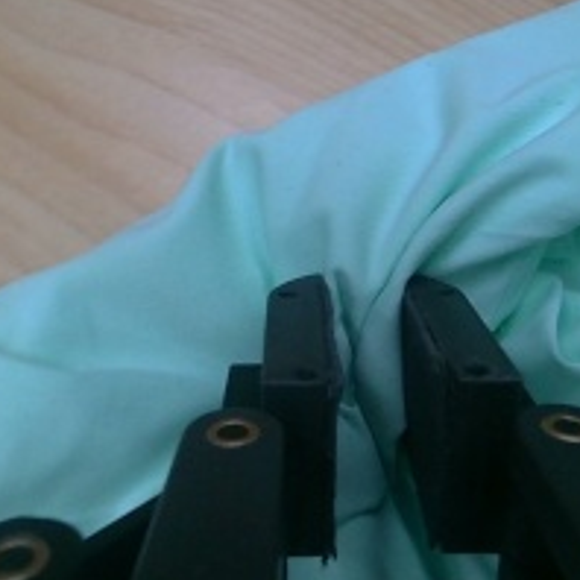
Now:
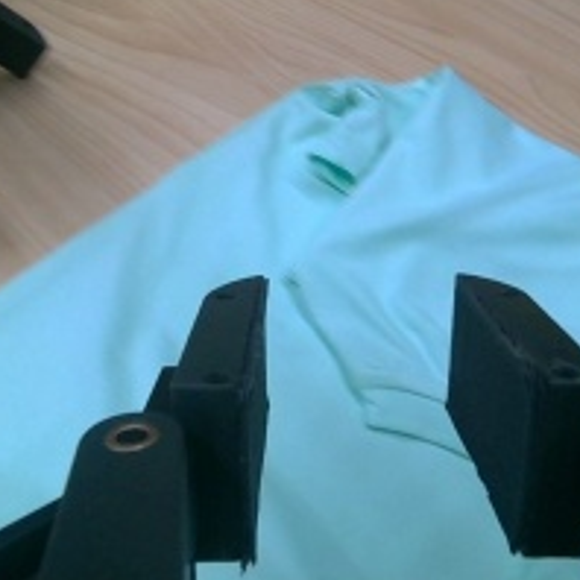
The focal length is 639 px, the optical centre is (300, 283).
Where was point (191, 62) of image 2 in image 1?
out of view
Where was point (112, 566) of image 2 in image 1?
on the gripper
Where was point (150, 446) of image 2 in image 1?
on the gripper
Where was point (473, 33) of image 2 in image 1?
out of view
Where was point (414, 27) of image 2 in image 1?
out of view
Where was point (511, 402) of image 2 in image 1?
on the gripper
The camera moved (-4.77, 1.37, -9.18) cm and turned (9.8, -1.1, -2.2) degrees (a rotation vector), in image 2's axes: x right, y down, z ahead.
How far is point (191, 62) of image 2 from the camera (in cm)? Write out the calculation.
Same point in image 1: out of view, so can't triangulate
Depth ≈ 29.2 cm
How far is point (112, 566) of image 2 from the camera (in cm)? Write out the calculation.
Same point in image 1: it moves with the camera, so can't triangulate
Depth ≈ 5.1 cm
